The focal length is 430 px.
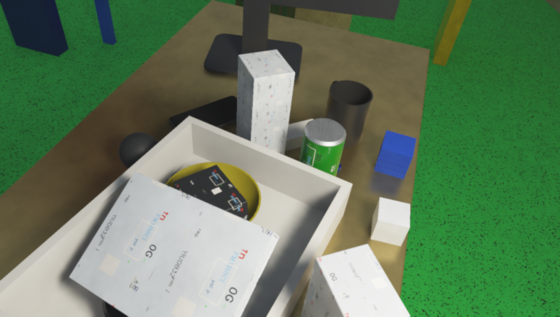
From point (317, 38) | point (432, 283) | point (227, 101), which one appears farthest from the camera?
point (432, 283)

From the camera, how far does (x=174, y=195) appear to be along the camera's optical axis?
54.6 centimetres

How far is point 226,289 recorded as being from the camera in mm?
470

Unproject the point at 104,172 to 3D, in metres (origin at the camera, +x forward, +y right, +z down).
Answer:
(0.731, -0.298, 0.023)

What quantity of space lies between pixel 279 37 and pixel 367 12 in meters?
0.268

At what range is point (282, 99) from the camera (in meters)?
0.687

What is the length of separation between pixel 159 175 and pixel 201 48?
0.453 m

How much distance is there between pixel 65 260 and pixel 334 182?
0.387 m

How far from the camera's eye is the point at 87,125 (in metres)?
0.810

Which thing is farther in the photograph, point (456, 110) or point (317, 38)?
point (456, 110)

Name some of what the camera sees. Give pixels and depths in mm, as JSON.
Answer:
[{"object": "block", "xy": [390, 221], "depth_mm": 646}, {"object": "box", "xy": [264, 99], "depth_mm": 671}, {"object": "ball", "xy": [135, 147], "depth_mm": 693}, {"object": "book", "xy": [173, 255], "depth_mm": 509}]

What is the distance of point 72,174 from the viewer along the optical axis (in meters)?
0.720

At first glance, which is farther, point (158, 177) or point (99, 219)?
point (158, 177)

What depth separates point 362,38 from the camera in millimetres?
1154

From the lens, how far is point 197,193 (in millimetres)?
617

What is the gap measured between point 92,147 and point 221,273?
422 mm

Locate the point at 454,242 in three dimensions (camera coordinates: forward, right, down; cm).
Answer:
(184.1, 74.1, 35.9)

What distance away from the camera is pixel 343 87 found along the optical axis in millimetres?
826
